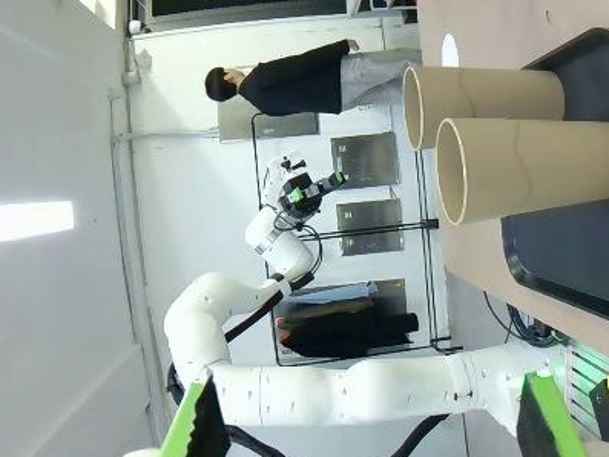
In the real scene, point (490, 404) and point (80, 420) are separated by ten feet, point to point.
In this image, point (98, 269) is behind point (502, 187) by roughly eleven feet.
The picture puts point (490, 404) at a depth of three feet.
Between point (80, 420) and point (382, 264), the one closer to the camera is point (80, 420).
